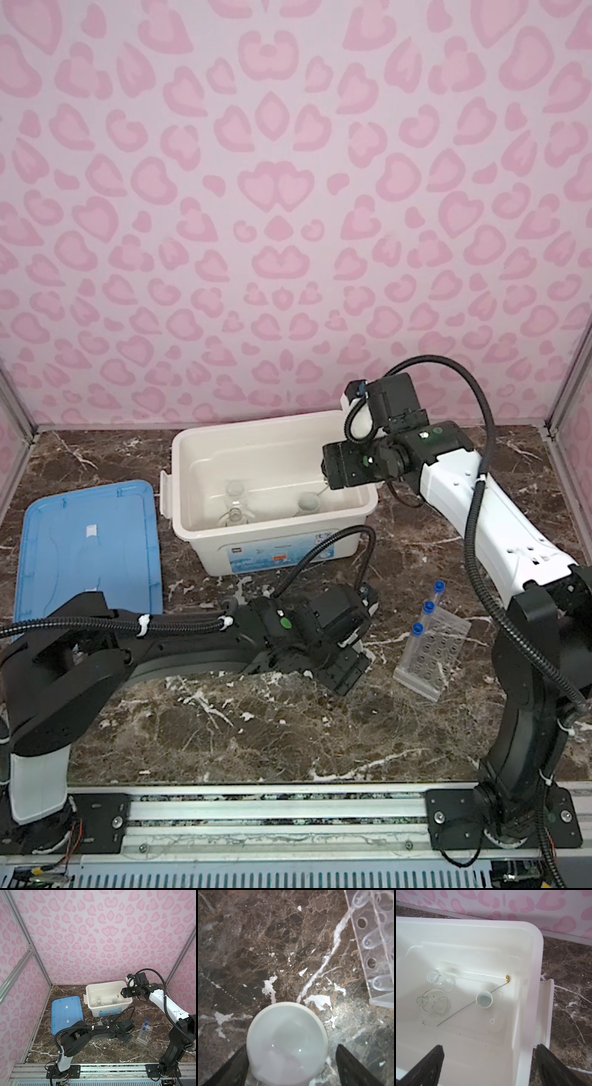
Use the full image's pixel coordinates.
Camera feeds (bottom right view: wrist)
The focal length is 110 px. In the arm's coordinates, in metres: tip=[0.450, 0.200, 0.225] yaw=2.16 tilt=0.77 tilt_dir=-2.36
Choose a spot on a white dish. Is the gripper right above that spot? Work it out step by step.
White dish: at (484, 999)
Where the gripper would land: (501, 1031)
Offset right in the picture ≈ -0.043 m
Offset up in the picture ≈ 0.077 m
Picture right, in the arm's axes = (cos(yaw), sin(yaw)) = (cos(2.16), sin(2.16)) = (-0.556, 0.831)
Picture up, in the arm's axes = (-sin(yaw), cos(yaw)) = (-0.831, -0.556)
Move = offset right * picture right + offset up * picture up = -0.043 * (-0.556, 0.831) + 0.077 * (-0.831, -0.556) = (-0.040, -0.079) m
Goal = tip + move = (0.450, 0.200) + (-0.040, -0.079) = (0.410, 0.121) m
Distance to move = sqrt((-0.040)^2 + (-0.079)^2) = 0.089 m
Lined up (within 0.02 m)? 0.089 >= 0.02, so no
